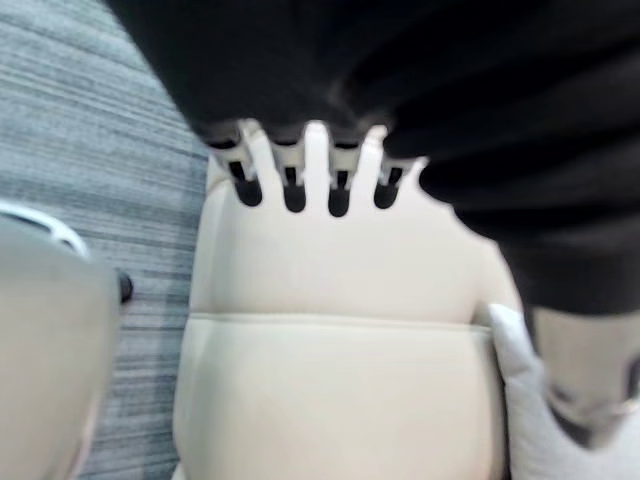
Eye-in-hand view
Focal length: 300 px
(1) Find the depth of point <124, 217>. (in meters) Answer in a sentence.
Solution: It's roughly 0.501 metres from the lens.
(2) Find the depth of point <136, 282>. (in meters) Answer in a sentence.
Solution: It's roughly 0.496 metres from the lens.
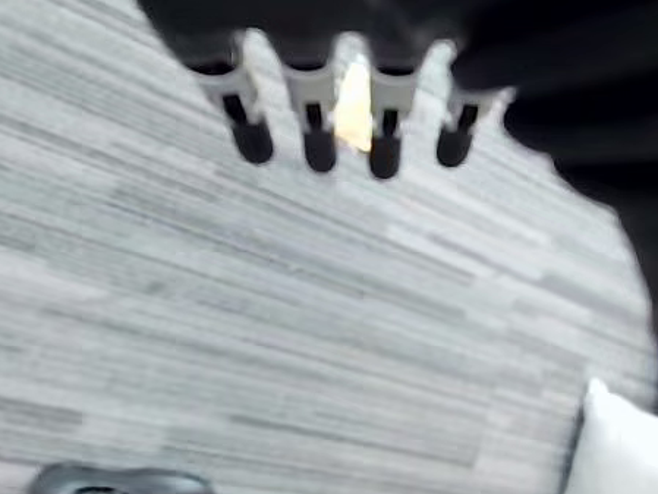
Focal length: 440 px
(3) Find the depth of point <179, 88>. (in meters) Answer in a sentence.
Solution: It's roughly 0.531 metres from the lens.
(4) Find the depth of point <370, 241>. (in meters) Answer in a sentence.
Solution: It's roughly 0.623 metres from the lens.
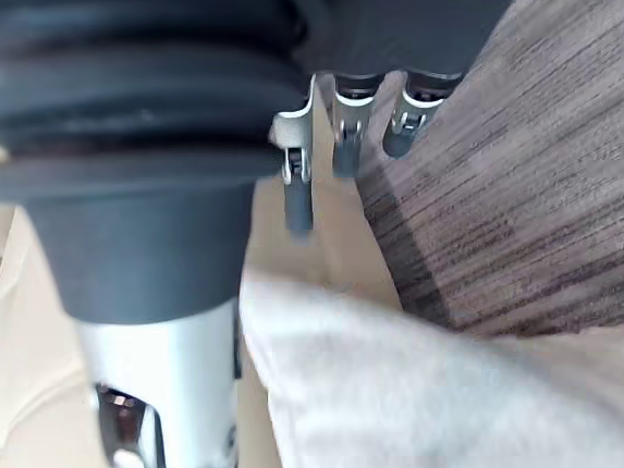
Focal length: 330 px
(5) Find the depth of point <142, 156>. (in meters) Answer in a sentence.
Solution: It's roughly 0.050 metres from the lens.
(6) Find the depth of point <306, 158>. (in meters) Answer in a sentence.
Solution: It's roughly 0.151 metres from the lens.
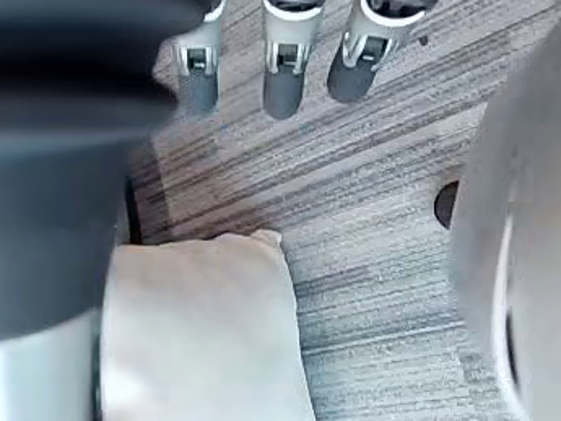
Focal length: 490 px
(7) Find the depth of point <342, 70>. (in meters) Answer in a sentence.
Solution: It's roughly 0.174 metres from the lens.
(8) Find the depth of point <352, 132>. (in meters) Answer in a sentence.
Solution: It's roughly 0.607 metres from the lens.
